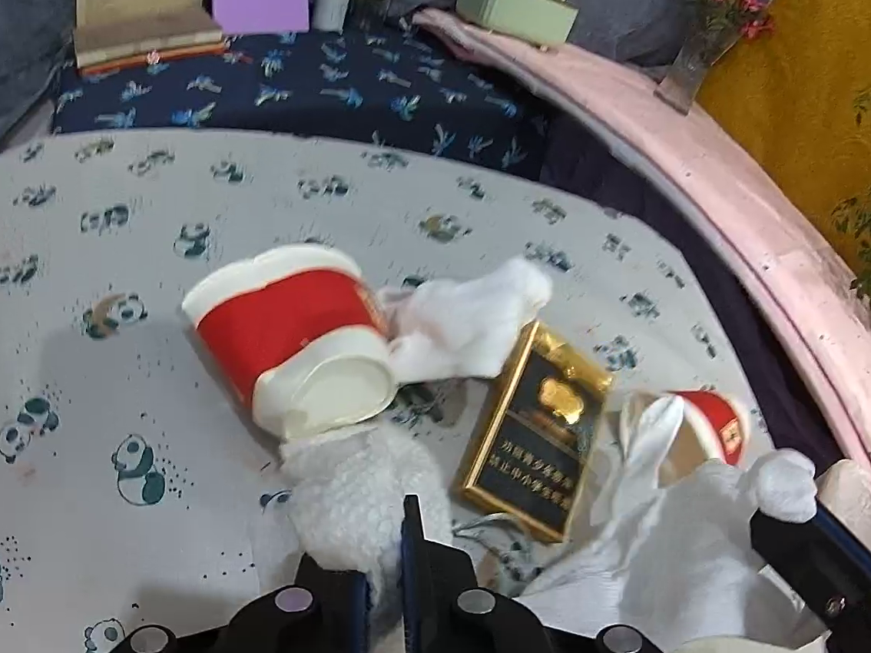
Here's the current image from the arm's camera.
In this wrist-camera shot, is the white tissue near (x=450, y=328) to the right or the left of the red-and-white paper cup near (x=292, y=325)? right
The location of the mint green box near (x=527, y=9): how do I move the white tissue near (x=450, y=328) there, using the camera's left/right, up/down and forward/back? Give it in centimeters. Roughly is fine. 22 cm to the right, 63 cm up, 40 cm forward
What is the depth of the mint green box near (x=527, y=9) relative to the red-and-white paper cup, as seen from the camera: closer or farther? farther
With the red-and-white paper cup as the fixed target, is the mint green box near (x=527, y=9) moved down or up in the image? down
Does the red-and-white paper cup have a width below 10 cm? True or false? true
